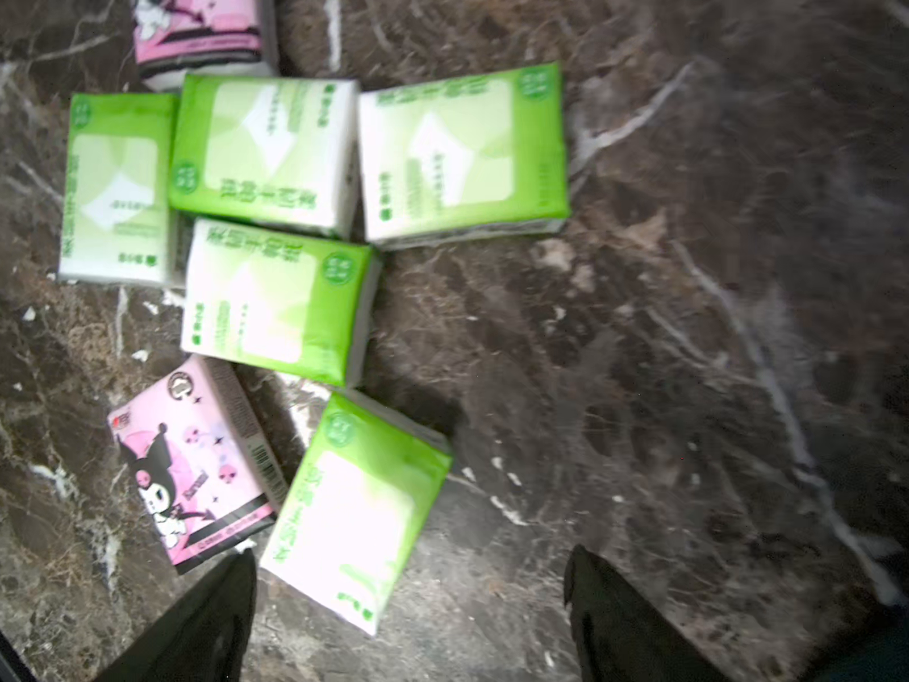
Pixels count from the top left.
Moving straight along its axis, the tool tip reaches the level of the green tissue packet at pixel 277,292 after 7.8 centimetres.
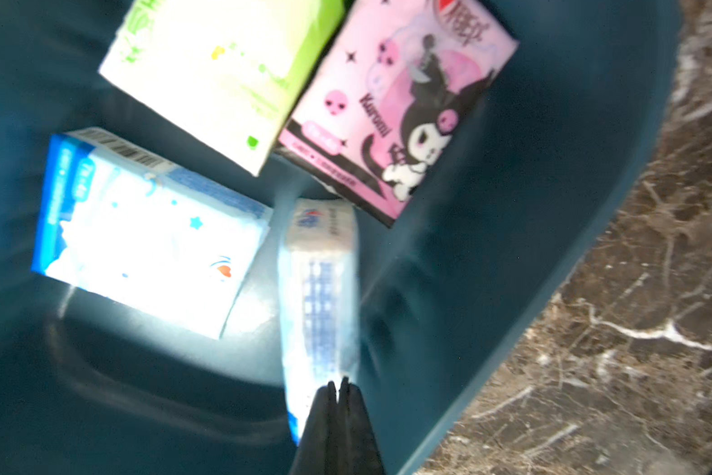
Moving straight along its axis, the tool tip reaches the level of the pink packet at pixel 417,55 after 4.2 centimetres.
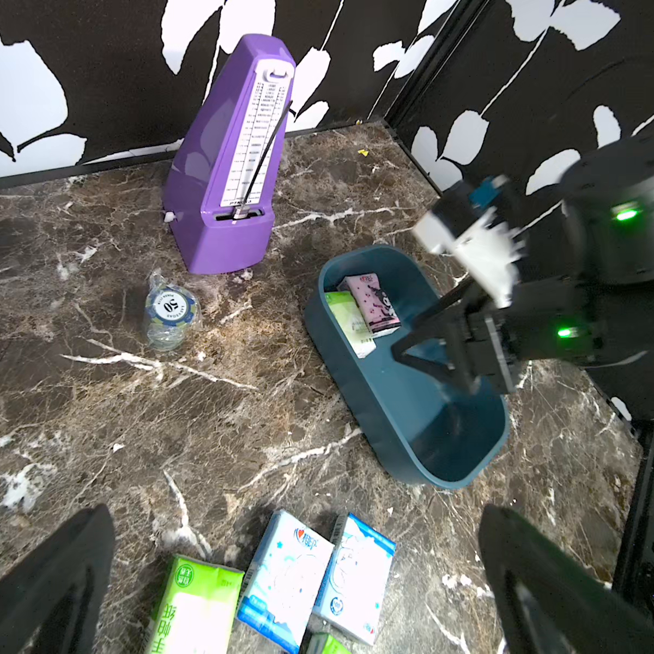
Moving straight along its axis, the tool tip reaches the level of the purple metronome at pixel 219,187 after 28.8 centimetres.
